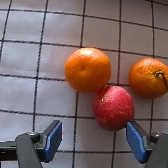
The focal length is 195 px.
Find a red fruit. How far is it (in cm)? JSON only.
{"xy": [113, 107], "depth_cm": 16.2}
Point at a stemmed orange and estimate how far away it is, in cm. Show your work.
Pixel: (149, 77)
Edges: (149, 57), (149, 99)
Size in the image = 99 − 57 = 42 px
Real size ≈ 4.1 cm
Distance from the camera = focal length × real size ÷ size in the image = 195 × 4.1 ÷ 42 = 19.0 cm
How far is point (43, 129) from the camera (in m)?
0.183
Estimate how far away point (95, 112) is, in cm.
17.0
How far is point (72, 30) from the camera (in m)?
0.199
